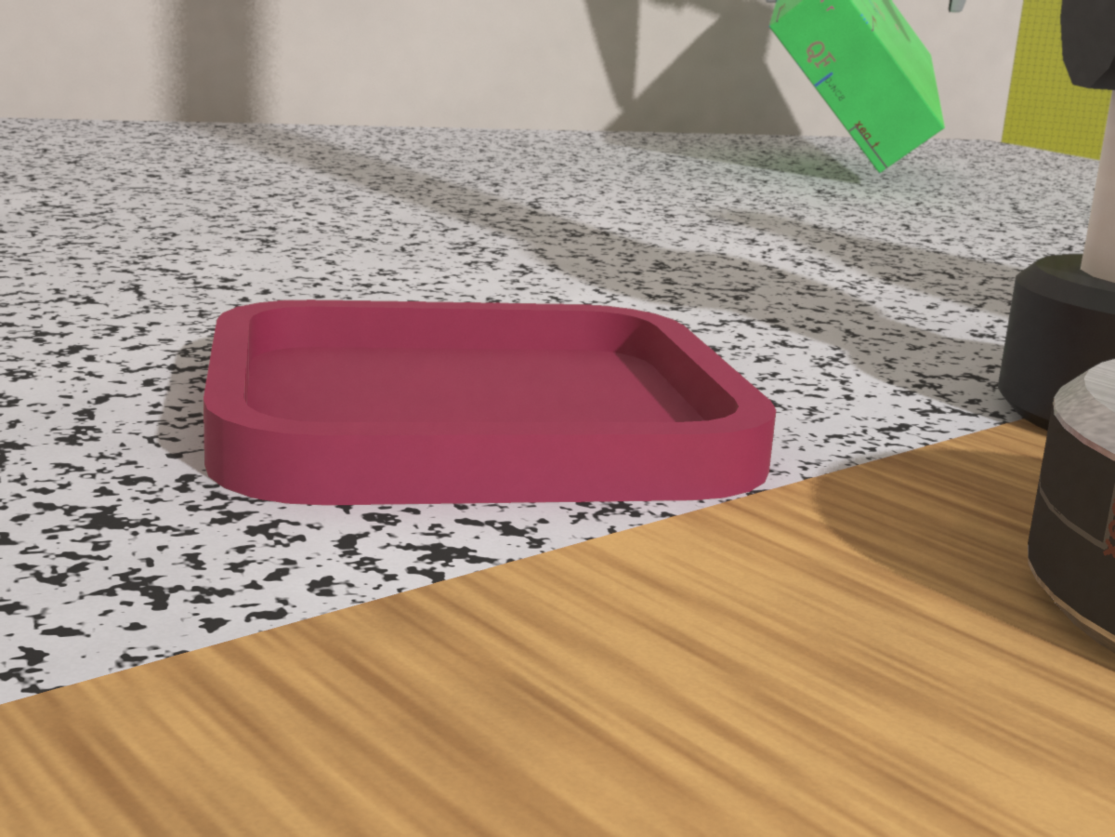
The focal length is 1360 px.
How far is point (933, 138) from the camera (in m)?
1.035
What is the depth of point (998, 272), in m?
0.511
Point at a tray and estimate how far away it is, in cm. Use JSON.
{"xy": [475, 384], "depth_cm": 31.4}
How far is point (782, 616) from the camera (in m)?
0.212
